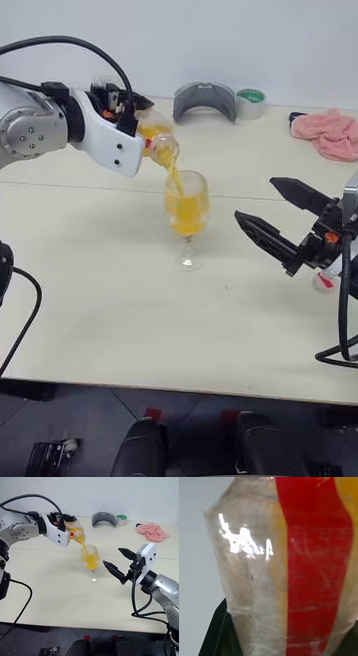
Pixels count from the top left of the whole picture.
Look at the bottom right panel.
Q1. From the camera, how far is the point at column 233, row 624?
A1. Roughly 0.07 metres.

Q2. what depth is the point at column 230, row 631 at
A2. Maybe 0.07 metres.

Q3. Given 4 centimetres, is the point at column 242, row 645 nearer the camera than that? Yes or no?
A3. no

